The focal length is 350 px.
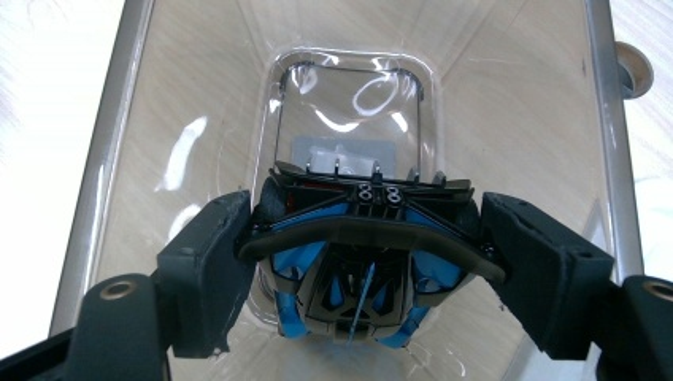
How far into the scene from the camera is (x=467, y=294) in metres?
0.222

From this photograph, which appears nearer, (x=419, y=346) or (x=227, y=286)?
(x=227, y=286)

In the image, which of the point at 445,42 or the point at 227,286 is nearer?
the point at 227,286

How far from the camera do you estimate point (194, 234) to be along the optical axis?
0.236 feet

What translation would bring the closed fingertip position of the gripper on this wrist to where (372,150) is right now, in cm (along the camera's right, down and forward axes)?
(1.6, -3.5, 12.9)

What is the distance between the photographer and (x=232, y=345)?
21.2cm

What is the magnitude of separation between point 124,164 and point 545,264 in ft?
0.833

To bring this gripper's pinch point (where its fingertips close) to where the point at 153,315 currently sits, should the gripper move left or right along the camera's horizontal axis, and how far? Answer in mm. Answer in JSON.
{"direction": "left", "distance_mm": 38}

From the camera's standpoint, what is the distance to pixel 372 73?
0.834 ft

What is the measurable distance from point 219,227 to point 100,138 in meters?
0.220

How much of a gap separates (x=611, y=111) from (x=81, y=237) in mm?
384

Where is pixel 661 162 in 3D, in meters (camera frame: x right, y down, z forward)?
(0.233, -0.020, 0.245)

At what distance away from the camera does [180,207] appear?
0.756 ft

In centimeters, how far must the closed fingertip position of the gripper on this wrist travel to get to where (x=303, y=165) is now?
13.0

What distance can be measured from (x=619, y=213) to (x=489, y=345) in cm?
12.9

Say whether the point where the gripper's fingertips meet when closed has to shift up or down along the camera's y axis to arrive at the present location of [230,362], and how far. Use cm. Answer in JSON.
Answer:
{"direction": "down", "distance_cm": 9.9}

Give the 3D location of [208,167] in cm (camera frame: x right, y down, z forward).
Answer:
(-8.7, -1.6, 23.7)

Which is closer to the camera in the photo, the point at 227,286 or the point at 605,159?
the point at 227,286

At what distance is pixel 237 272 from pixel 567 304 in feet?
0.228

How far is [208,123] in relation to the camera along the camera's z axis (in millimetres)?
244

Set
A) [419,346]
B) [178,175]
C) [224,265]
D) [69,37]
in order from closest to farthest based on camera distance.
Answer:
[224,265]
[419,346]
[178,175]
[69,37]

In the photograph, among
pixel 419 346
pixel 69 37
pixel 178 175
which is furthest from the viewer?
pixel 69 37

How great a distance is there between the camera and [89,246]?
22.4 centimetres

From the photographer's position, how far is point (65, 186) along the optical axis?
233mm

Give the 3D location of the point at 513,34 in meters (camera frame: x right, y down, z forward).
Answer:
(0.138, -0.121, 0.266)

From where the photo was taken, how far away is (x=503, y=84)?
0.841 feet

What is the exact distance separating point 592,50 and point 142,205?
352 millimetres
